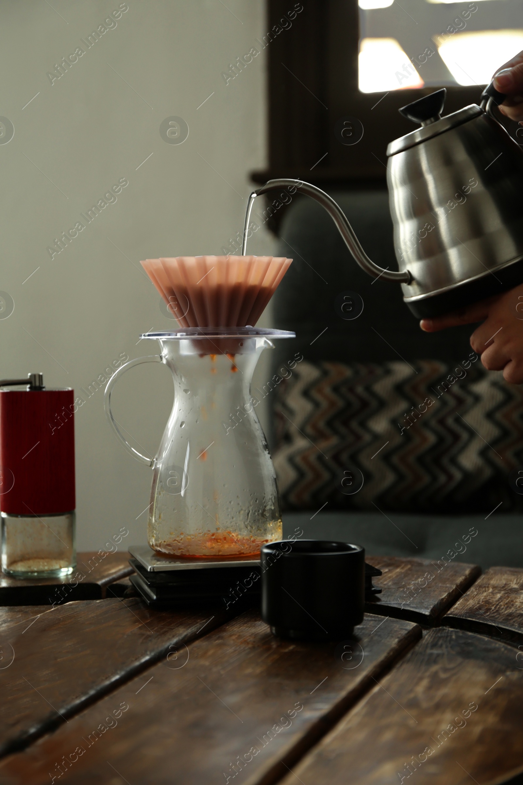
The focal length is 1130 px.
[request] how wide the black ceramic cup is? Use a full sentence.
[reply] The black ceramic cup is approximately 0.076 metres in width.
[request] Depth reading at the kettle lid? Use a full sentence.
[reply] The kettle lid lies at roughly 1.057 metres from the camera.
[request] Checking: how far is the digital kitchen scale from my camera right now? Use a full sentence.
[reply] Along the camera's viewing axis, the digital kitchen scale is 0.926 metres out.
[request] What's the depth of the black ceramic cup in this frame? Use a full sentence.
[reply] From the viewpoint of this photo, the black ceramic cup is 0.839 metres away.
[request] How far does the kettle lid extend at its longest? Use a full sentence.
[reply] Taking its longest dimension, the kettle lid measures about 0.092 metres.
